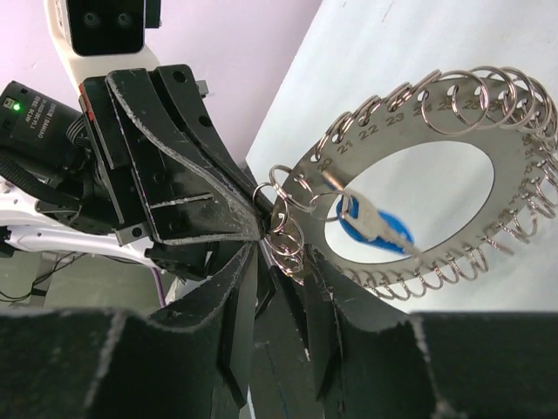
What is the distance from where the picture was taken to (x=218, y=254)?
498 millimetres

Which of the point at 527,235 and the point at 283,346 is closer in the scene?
the point at 527,235

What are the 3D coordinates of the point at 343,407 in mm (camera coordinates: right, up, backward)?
(12, -39, -67)

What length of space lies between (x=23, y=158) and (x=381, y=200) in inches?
11.64

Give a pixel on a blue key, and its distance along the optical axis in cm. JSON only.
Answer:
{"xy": [374, 229], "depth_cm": 16.8}

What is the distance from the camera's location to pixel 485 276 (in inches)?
8.95

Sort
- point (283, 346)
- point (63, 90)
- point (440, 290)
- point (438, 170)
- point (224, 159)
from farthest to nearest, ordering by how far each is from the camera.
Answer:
point (63, 90) → point (283, 346) → point (438, 170) → point (440, 290) → point (224, 159)

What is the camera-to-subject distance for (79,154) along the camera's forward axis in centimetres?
24.6

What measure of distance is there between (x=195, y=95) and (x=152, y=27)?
6.6 cm

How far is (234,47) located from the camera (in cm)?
66.7

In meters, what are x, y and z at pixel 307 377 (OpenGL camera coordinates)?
(0.025, -0.170, -0.348)

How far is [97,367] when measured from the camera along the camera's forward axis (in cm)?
3.1

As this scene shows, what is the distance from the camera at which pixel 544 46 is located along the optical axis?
0.785 feet

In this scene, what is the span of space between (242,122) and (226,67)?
0.117 meters

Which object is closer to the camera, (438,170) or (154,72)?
(154,72)

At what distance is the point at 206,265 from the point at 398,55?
36.1cm

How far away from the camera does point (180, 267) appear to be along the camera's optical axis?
0.456m

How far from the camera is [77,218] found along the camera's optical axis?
0.297 m
